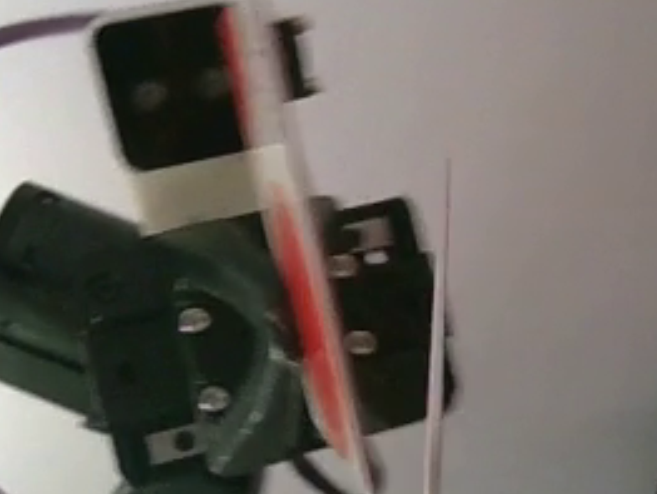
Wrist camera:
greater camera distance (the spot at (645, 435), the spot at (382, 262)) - The spot at (645, 435)
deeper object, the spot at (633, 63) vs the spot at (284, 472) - The spot at (284, 472)
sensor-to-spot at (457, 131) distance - 64.8 cm
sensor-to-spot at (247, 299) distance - 21.6 cm
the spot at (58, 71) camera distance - 62.2 cm
